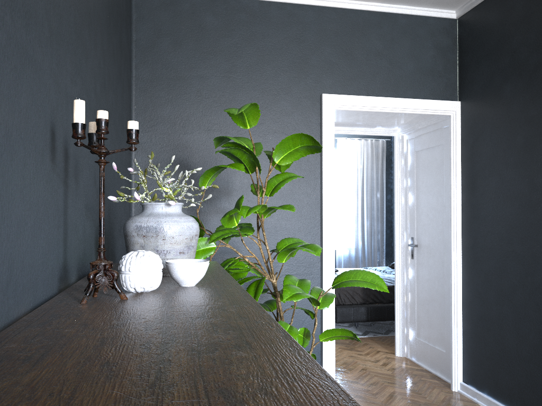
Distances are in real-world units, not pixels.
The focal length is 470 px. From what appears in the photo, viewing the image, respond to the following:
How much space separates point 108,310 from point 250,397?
0.54 m

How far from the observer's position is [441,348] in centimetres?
400

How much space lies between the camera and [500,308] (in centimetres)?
324

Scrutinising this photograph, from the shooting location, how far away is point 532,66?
2956 millimetres

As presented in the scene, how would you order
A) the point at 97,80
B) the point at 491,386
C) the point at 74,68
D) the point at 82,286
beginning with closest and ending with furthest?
the point at 82,286 → the point at 74,68 → the point at 97,80 → the point at 491,386

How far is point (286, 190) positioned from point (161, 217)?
204 cm

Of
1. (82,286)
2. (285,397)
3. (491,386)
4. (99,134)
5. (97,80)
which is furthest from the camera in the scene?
(491,386)

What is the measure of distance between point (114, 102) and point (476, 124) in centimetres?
260

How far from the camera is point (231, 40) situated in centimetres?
338

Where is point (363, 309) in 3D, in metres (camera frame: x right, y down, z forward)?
(1.06, 1.14, 5.38)

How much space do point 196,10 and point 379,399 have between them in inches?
124

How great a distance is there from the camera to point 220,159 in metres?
3.35

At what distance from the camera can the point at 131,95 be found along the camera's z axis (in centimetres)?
321

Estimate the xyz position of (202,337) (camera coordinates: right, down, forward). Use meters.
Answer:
(-0.10, 0.19, 0.72)

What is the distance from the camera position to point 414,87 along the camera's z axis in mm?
3661

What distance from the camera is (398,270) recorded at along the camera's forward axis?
4.61 meters

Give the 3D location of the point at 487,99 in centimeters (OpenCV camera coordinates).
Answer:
(156, -80, 338)

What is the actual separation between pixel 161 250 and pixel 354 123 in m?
3.22

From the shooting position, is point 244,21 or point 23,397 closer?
point 23,397

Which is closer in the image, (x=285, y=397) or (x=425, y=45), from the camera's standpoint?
(x=285, y=397)

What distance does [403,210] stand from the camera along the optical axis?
4.60 m

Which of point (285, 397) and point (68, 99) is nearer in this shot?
point (285, 397)

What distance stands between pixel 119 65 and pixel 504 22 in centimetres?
256
